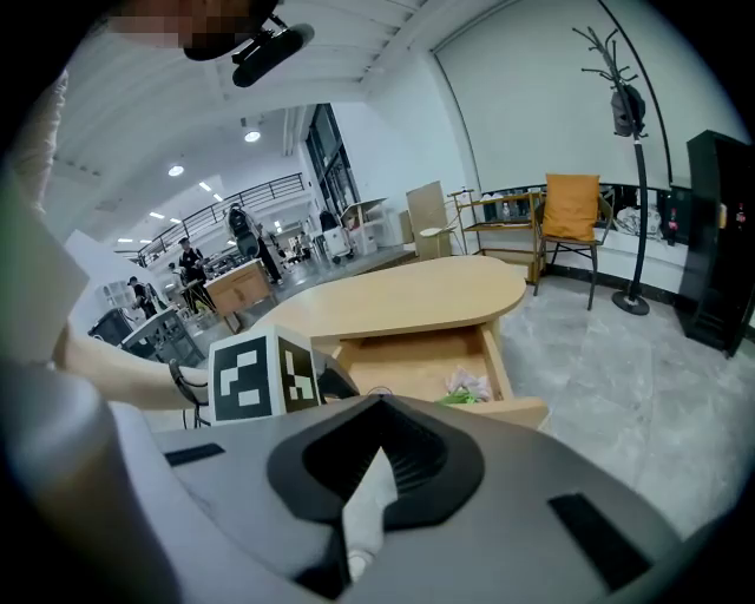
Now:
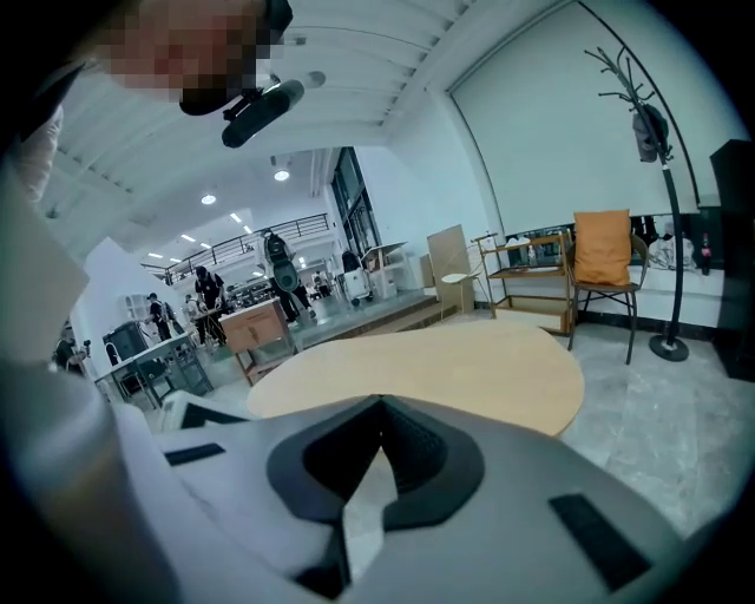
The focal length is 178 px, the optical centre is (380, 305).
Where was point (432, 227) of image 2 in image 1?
[411, 183]
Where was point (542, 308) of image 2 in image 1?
[512, 259]
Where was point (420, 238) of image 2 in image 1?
[399, 195]
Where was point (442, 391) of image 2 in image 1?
[415, 297]
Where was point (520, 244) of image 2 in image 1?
[495, 199]
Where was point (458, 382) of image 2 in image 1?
[427, 291]
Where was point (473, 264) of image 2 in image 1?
[450, 218]
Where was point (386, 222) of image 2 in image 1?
[364, 179]
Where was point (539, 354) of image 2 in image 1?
[494, 273]
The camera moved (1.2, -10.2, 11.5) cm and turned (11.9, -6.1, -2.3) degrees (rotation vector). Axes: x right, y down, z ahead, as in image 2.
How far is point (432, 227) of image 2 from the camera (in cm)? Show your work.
Same point in image 1: (411, 183)
Lens distortion: too large to triangulate
Estimated depth ~ 222.4 cm
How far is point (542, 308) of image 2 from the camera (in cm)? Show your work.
Same point in image 1: (512, 259)
Lens distortion: too large to triangulate
Estimated depth ~ 121.2 cm
